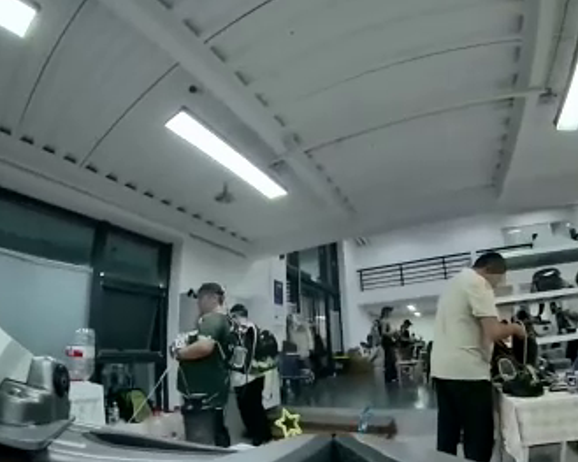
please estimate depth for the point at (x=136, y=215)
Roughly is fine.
2.9 meters.
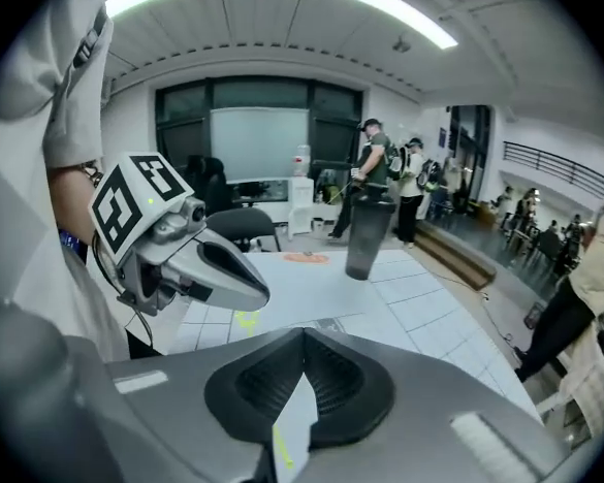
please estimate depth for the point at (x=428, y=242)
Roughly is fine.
2.2 meters.
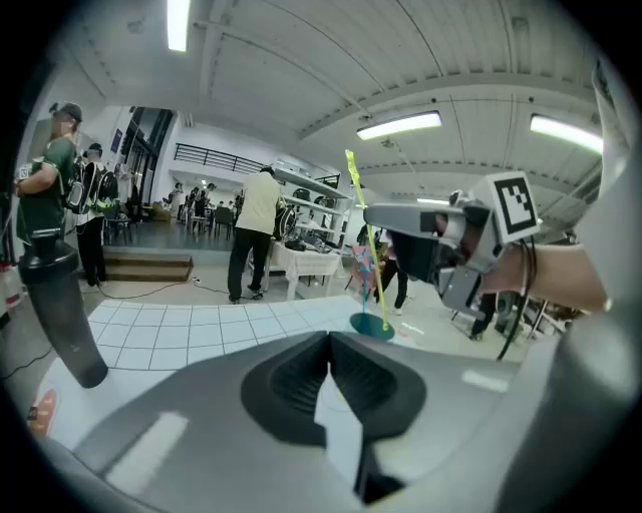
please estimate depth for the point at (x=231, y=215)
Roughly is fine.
3.3 meters.
